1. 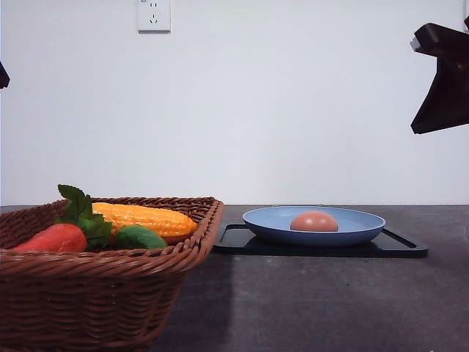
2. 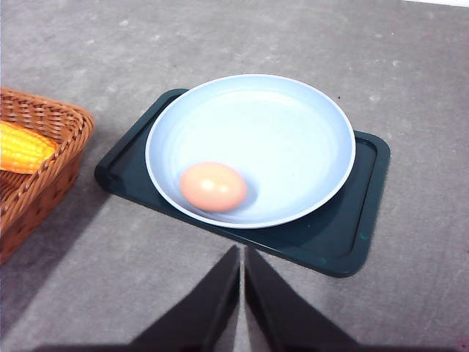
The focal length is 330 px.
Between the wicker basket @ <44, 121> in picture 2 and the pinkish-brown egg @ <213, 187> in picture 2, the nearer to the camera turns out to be the pinkish-brown egg.
